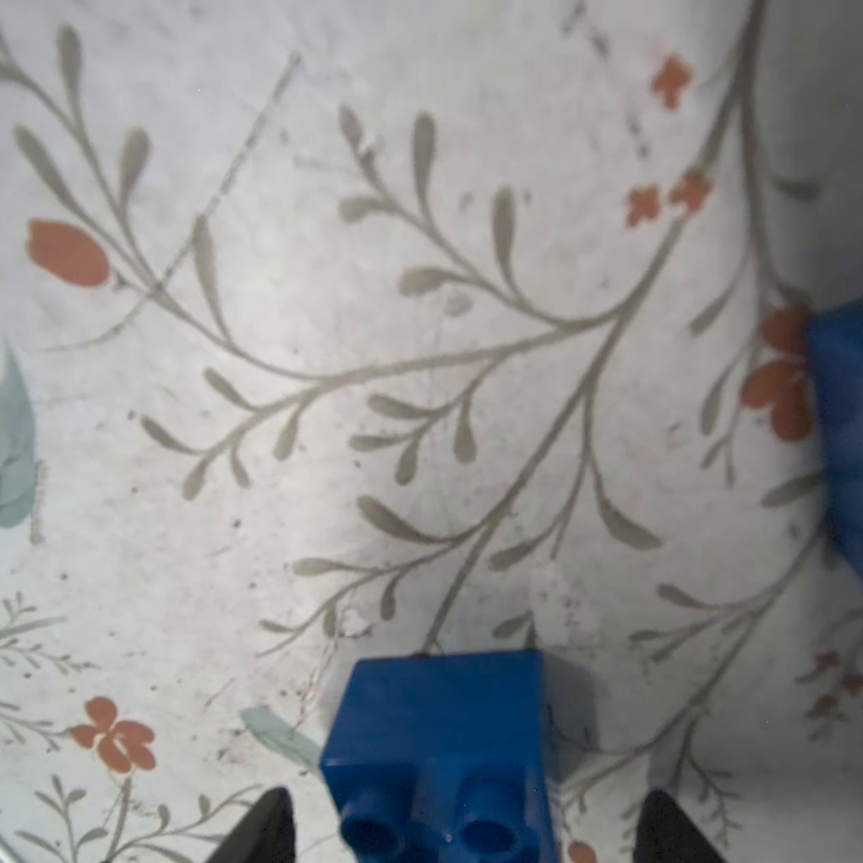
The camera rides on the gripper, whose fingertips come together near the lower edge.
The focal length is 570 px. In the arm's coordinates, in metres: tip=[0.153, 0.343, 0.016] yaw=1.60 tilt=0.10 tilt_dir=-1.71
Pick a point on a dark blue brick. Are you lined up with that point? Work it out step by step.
Dark blue brick: pixel (440, 754)
Spot straight below the gripper: (474, 820)
Error right in the image ≈ -0.003 m
Error up in the image ≈ 0.025 m
Image right, in the arm's axes = (cos(yaw), sin(yaw)) = (cos(1.60), sin(1.60)) = (-0.029, 1.000)
Image up, in the arm's axes = (-sin(yaw), cos(yaw)) = (-1.000, -0.029)
Move = error right * image right + error up * image up = -0.003 * (-0.029, 1.000) + 0.025 * (-1.000, -0.029) = (-0.025, -0.004) m
Target = tip + move = (0.153, 0.343) + (-0.025, -0.004) = (0.128, 0.339) m
Distance to move = sqrt((-0.025)^2 + (-0.004)^2) = 0.025 m
Lined up (within 0.02 m)? 0.025 >= 0.02, so no
